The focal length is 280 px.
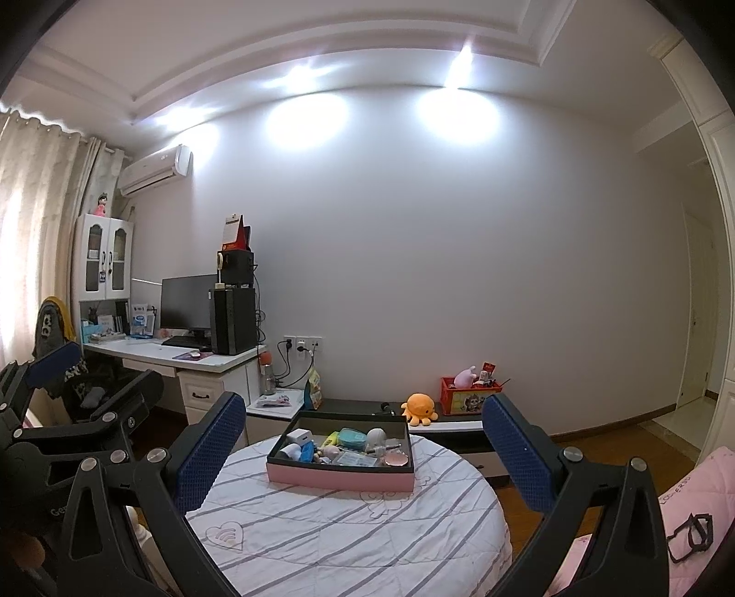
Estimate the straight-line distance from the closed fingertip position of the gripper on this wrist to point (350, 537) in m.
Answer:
0.360

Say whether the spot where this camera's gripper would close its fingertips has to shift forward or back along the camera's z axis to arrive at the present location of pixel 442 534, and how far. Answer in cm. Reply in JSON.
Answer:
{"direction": "forward", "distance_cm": 19.3}

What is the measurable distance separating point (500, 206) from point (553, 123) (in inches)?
38.51

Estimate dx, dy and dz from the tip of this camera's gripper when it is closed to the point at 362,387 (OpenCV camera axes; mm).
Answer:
(1, 405, 1554)

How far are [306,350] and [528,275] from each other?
4.758 feet

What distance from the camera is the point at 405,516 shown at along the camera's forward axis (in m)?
0.373

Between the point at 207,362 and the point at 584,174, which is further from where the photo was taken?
the point at 584,174

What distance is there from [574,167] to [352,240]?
175.1 cm

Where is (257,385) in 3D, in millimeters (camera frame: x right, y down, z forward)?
(-618, 420, 1575)

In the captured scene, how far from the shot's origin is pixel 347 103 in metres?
1.581

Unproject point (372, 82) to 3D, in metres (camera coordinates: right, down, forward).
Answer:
(0.078, -1.643, 1.508)

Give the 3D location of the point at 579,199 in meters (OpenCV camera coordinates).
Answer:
(1.548, -0.819, 1.442)

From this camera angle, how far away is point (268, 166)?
1.671 metres

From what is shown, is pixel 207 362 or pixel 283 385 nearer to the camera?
pixel 207 362

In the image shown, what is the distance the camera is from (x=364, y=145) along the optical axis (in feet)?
5.228

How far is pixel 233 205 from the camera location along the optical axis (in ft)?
5.624

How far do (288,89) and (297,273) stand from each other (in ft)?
4.613

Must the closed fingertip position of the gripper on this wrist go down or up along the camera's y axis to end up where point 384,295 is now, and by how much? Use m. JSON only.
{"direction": "up", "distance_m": 0.146}

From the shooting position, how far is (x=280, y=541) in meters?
0.306

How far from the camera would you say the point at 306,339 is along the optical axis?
5.576 ft

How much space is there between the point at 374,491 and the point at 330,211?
1.544 metres

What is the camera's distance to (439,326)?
5.294ft

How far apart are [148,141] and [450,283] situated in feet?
9.609

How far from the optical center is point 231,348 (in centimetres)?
141.8
